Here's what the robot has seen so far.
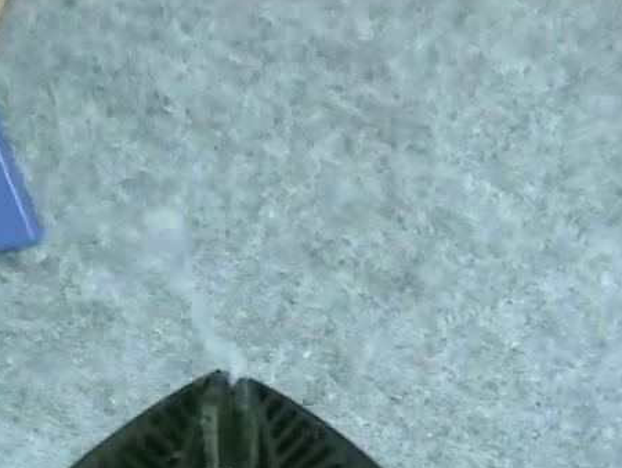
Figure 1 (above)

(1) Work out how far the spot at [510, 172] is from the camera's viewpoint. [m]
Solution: 0.200 m, roughly.
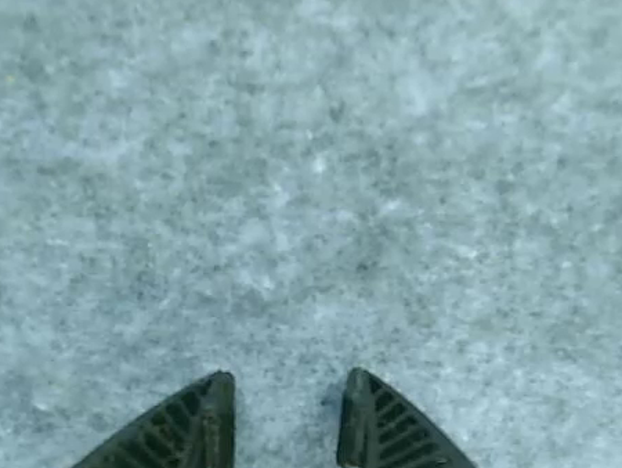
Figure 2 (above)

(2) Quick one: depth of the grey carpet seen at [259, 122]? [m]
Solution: Its depth is about 0.117 m.
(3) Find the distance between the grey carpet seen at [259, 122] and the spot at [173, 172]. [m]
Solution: That's roughly 0.018 m.
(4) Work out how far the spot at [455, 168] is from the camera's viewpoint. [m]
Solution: The depth is 0.122 m.
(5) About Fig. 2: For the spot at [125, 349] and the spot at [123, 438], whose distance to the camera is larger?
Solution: The spot at [125, 349] is the farther one.
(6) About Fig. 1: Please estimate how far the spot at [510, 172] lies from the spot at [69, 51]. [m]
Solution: They're about 0.137 m apart.
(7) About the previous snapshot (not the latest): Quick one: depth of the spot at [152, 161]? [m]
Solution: It's about 0.189 m away.
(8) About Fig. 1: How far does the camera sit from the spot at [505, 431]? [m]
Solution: 0.225 m, roughly.
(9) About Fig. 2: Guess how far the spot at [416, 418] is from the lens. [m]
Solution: It's roughly 0.105 m from the lens.
